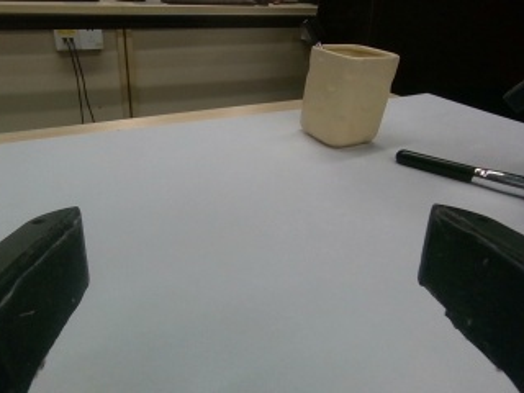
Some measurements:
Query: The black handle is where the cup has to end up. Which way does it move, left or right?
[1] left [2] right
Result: 2
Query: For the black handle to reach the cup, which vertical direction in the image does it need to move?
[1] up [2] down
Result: 1
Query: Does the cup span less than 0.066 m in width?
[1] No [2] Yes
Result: 1
